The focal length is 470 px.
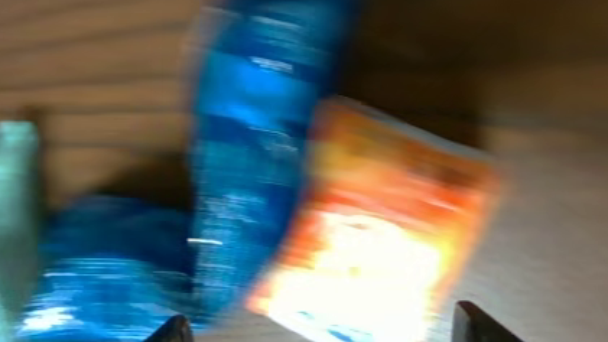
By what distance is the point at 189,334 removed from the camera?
9.2cm

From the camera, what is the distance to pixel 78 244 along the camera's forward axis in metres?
0.17

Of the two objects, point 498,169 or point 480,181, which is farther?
point 498,169

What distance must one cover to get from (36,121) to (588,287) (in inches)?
8.68

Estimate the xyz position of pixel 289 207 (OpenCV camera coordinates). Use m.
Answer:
(-0.004, 0.011, 0.137)

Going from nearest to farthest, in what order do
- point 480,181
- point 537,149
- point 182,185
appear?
point 480,181
point 537,149
point 182,185

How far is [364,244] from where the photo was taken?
133 mm

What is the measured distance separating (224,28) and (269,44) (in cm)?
1.7

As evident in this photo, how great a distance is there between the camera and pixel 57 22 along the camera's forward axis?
0.624ft

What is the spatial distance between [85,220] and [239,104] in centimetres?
8.4

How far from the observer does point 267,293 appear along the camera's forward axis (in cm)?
14.8

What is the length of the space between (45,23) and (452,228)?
0.18 m

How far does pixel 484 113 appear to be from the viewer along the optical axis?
149 millimetres

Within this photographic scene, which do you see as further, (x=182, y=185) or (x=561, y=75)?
(x=182, y=185)

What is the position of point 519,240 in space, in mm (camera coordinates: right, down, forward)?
(71, 23, 152)

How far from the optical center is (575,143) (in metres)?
0.14

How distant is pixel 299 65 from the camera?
131 millimetres

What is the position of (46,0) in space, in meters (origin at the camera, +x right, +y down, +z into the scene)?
(-0.103, -0.069, 0.190)

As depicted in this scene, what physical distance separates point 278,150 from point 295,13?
39mm

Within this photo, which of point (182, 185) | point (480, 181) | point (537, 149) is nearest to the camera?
point (480, 181)

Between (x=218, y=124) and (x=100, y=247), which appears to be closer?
(x=218, y=124)

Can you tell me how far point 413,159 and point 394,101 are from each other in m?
0.04

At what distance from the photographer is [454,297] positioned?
0.16 m
